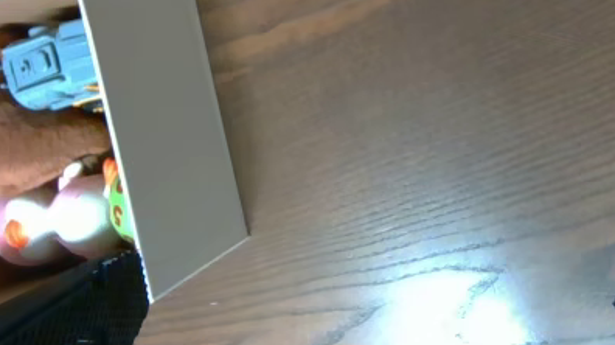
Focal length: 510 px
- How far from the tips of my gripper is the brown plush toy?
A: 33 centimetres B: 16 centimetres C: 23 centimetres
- A
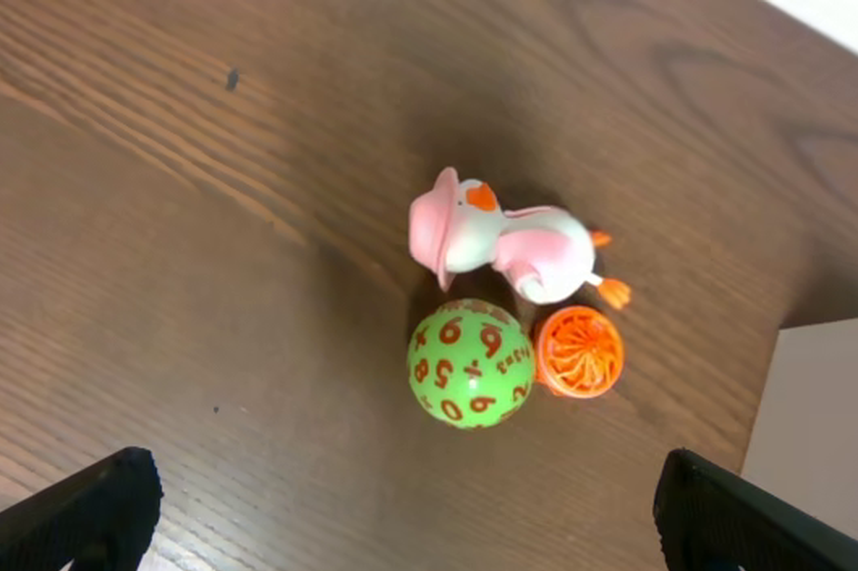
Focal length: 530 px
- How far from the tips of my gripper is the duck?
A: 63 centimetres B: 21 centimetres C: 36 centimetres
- B
